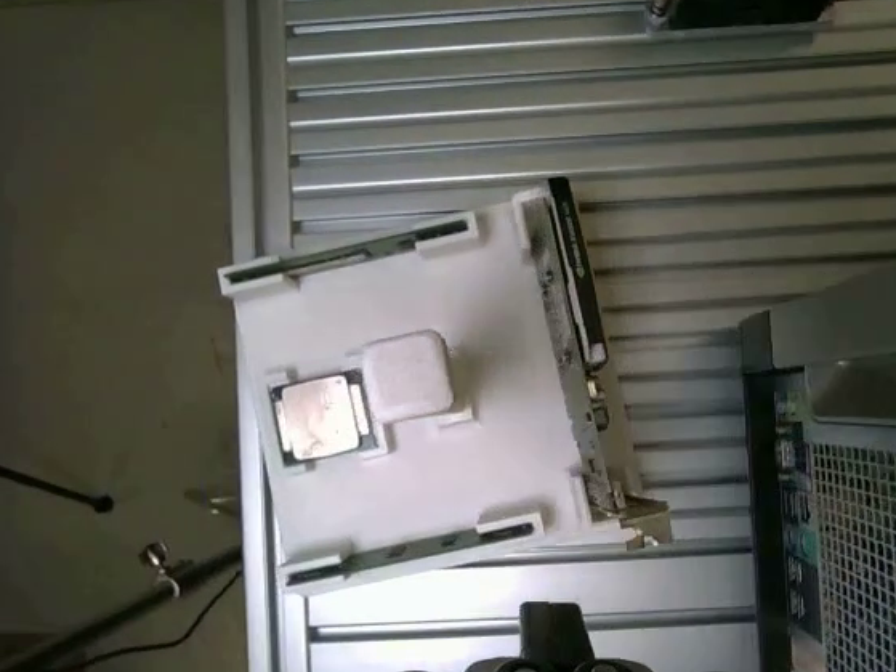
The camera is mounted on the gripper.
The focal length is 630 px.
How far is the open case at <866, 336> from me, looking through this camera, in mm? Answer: The depth of the open case at <866, 336> is 226mm.
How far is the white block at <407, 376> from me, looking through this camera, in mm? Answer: The depth of the white block at <407, 376> is 217mm.
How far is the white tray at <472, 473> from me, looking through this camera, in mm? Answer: The depth of the white tray at <472, 473> is 358mm.
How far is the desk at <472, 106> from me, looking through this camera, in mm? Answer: The depth of the desk at <472, 106> is 376mm.
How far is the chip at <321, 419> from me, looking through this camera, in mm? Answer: The depth of the chip at <321, 419> is 348mm.
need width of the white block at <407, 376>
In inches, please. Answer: The white block at <407, 376> is approximately 1.2in in width.
